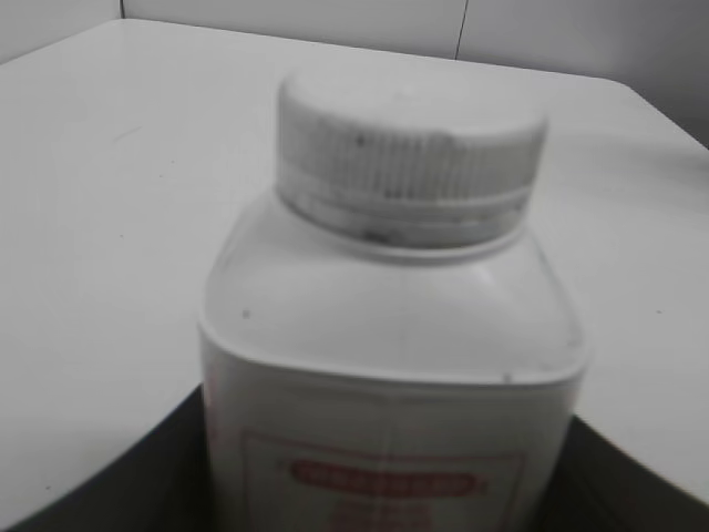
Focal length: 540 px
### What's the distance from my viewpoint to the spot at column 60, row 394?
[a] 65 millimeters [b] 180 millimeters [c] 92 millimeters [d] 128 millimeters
[b]

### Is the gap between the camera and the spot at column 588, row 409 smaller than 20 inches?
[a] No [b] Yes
[b]

